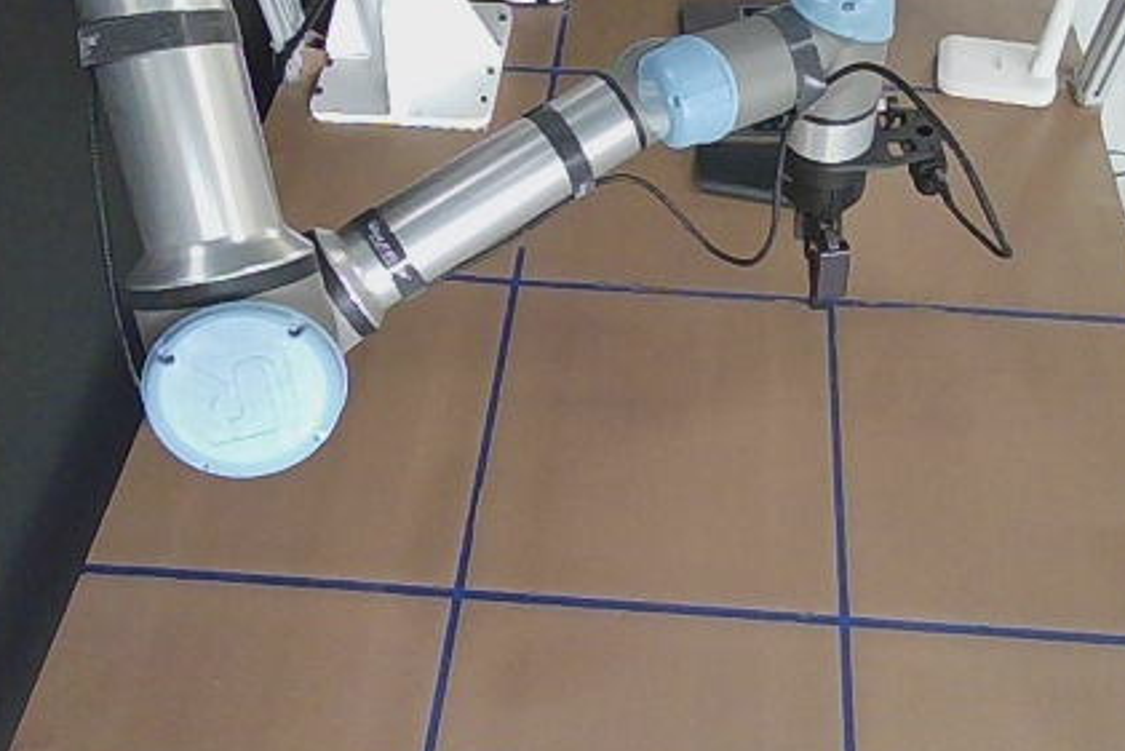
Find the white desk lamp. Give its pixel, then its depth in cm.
(963, 65), 145.8 cm
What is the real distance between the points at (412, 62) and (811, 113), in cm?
79.9
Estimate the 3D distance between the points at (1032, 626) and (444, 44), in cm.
103.6
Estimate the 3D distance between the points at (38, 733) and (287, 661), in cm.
23.7
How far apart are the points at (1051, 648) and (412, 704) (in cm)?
63.6
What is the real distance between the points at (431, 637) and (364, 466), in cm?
21.4
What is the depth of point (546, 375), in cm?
117.9
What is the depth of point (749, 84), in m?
0.70
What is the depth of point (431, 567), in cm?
103.9
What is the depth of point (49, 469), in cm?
113.5
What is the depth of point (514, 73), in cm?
148.2
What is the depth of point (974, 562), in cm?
104.6
